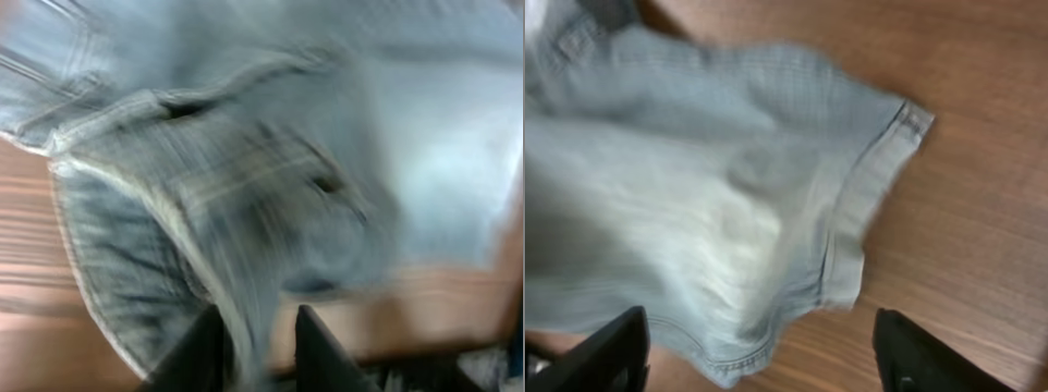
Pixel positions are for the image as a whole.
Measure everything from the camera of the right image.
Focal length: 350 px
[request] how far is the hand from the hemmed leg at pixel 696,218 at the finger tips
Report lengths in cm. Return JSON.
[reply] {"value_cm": 23.8}
